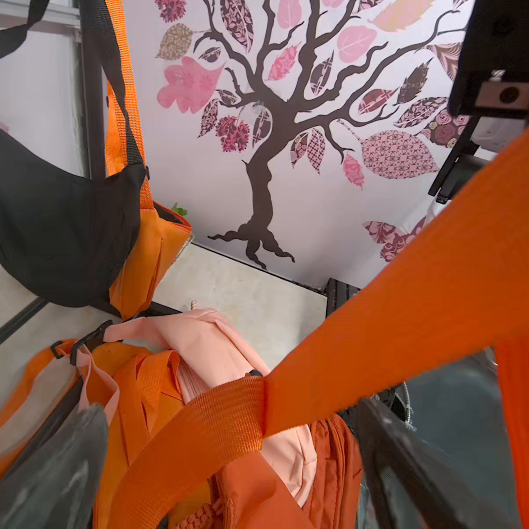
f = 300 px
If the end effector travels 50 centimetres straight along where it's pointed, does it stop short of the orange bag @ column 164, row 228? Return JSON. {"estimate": false}
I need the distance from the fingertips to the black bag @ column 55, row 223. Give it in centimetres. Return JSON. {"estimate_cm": 39.5}
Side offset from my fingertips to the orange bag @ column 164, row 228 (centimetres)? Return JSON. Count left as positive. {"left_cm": 9.6}
